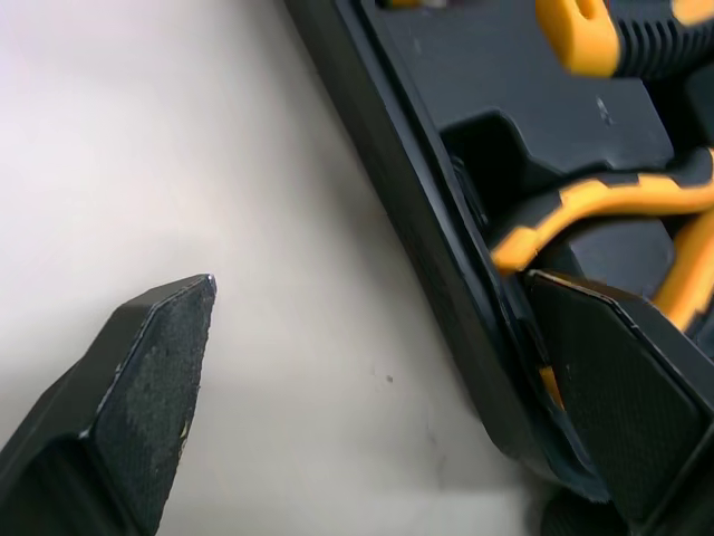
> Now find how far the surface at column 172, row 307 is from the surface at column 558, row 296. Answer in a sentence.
They're about 7.3 cm apart.
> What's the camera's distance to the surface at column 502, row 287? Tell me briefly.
9.4 cm from the camera.
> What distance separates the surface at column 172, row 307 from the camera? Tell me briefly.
Maybe 7.7 cm.
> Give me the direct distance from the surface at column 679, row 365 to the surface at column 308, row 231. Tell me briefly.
Looks like 8.2 cm.
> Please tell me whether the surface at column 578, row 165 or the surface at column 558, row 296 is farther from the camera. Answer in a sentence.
That's the surface at column 578, row 165.
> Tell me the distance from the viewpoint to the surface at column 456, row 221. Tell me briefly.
Maybe 9.2 cm.
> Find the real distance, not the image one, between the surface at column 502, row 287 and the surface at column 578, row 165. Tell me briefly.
Approximately 4.3 cm.
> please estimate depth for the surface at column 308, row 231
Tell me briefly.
Around 11.4 cm.
